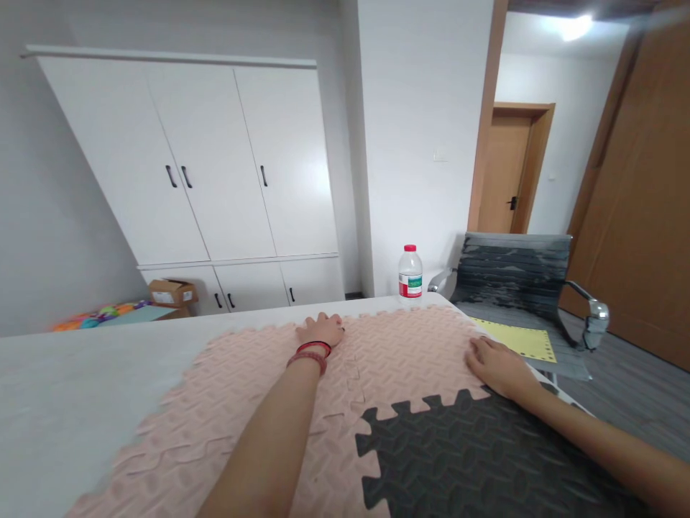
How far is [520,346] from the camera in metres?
0.783

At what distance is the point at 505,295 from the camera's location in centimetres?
111.5

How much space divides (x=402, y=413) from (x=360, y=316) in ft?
0.964

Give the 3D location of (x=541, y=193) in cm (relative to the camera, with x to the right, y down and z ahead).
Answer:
(257.2, -113.9, 264.7)

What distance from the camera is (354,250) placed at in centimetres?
194.3

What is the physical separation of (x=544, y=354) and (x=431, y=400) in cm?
71.7

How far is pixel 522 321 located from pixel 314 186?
4.376ft

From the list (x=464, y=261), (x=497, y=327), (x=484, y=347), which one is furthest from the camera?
(x=464, y=261)

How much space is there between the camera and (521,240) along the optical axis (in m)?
1.016

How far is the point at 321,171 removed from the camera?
1186mm

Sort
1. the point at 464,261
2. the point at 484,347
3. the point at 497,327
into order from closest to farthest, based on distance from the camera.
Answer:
the point at 484,347
the point at 497,327
the point at 464,261

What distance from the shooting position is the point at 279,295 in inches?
61.32

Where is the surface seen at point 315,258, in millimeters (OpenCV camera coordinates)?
(-183, -5, 1434)

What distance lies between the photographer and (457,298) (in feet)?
4.018

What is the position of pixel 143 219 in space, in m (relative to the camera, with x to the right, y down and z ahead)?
(-1.056, -0.275, 1.297)

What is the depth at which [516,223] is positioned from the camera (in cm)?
301.2

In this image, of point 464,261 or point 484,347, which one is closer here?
point 484,347

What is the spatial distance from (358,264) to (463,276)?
3.047ft

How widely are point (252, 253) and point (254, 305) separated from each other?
49.8 centimetres

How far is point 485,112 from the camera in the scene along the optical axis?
1.006 m

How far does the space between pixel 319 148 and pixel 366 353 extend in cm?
120.8

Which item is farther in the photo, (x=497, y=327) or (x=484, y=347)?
(x=497, y=327)
